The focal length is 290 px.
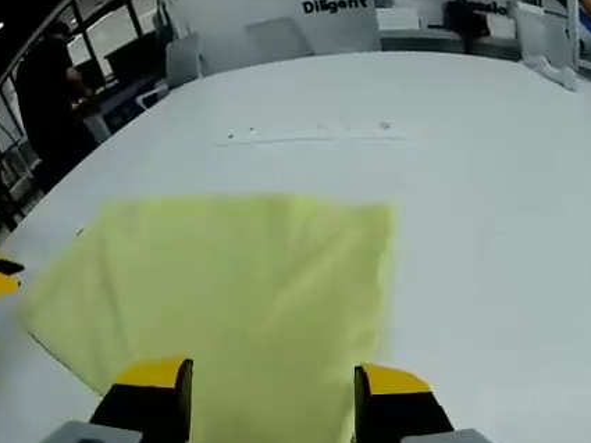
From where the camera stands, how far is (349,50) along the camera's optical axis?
2154 mm

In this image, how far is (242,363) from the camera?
15.7 cm

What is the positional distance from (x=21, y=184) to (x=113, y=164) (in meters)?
4.27

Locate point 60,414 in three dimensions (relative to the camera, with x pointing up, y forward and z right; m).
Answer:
(-0.150, 0.132, -0.176)

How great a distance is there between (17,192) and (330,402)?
15.693 feet

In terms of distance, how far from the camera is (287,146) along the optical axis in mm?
371

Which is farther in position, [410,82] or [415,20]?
[415,20]

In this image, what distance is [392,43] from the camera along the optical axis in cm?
159.7

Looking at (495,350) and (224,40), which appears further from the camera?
(224,40)

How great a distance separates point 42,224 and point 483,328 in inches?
24.91

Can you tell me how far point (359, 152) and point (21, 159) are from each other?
5.13 m

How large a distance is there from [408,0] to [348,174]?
207.0 cm

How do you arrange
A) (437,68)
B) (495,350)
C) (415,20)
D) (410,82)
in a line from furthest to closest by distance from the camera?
(415,20) > (437,68) > (410,82) > (495,350)

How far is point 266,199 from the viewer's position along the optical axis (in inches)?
11.19

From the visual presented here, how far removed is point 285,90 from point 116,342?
55.4 cm

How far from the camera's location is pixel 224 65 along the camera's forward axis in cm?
225.7

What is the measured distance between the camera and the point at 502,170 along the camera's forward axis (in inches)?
10.09

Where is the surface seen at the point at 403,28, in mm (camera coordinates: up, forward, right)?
(1211, 1465, 712)

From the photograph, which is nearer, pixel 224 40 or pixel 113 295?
pixel 113 295

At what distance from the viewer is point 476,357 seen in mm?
135

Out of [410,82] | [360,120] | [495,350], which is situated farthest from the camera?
[410,82]

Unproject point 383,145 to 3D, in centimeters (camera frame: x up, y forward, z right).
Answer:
(9.0, 32.9, 10.5)

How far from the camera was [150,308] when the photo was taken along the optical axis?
0.20 meters
